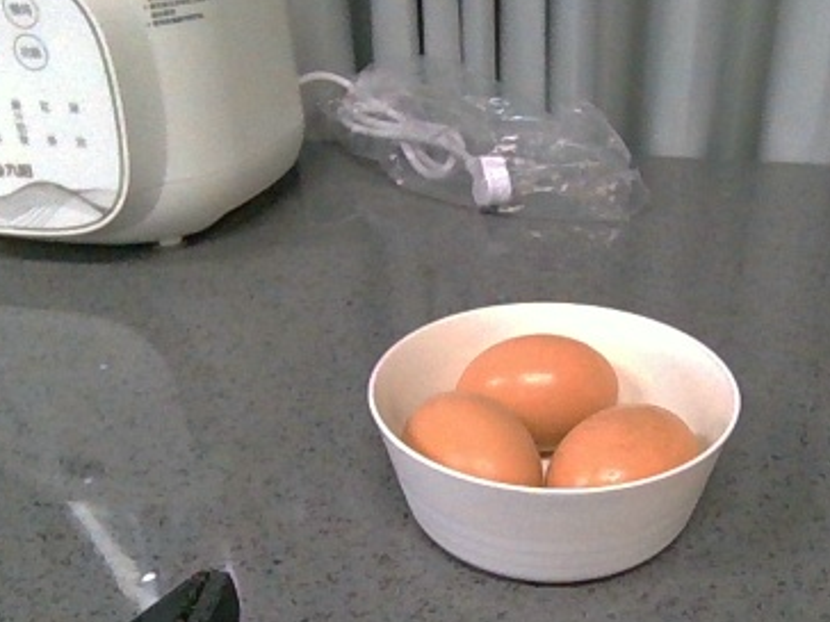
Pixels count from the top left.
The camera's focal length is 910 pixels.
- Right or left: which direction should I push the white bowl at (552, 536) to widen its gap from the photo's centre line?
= right
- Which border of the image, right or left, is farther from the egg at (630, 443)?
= left
